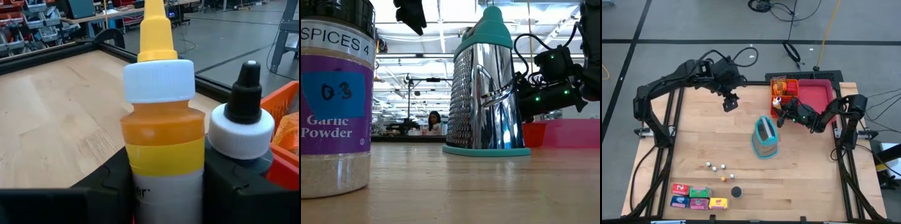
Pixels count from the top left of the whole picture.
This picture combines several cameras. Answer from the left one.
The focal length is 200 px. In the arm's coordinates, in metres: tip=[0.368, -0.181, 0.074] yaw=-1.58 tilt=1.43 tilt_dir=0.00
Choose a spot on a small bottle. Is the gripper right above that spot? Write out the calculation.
Small bottle: pixel (163, 133)
Where the gripper would land: (160, 146)
Offset right in the image ~ 0.000 m
Offset up in the image ~ -0.033 m, ignoring height (the point only appears above the landing spot because of the viewpoint)
Image right, in the arm's axes = (cos(yaw), sin(yaw)) = (cos(-1.58), sin(-1.58)) = (-0.009, -1.000)
Image up, in the arm's axes = (-sin(yaw), cos(yaw)) = (1.000, -0.009)
Move = offset right * image right + offset up * image up = 0.000 * (-0.009, -1.000) + (-0.033) * (1.000, -0.009) = (-0.033, 0.000) m
New position = tip + move = (0.368, -0.181) + (-0.033, 0.000) = (0.335, -0.181) m
Distance to move = sqrt((-0.033)**2 + 0.000**2) = 0.033 m
Lined up (within 0.02 m)? 0.033 >= 0.02, so no
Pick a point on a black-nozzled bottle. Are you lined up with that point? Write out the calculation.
Black-nozzled bottle: pixel (243, 127)
Where the gripper would land: (160, 146)
Offset right in the image ~ 0.035 m
Offset up in the image ~ -0.016 m, ignoring height (the point only appears above the landing spot because of the viewpoint)
Image right, in the arm's axes = (cos(yaw), sin(yaw)) = (cos(-1.58), sin(-1.58)) = (-0.009, -1.000)
Image up, in the arm's axes = (-sin(yaw), cos(yaw)) = (1.000, -0.009)
Move = offset right * image right + offset up * image up = 0.035 * (-0.009, -1.000) + (-0.016) * (1.000, -0.009) = (-0.016, -0.035) m
New position = tip + move = (0.368, -0.181) + (-0.016, -0.035) = (0.352, -0.216) m
Distance to move = sqrt((-0.016)**2 + (-0.035)**2) = 0.038 m
Lined up (within 0.02 m)? 0.038 >= 0.02, so no
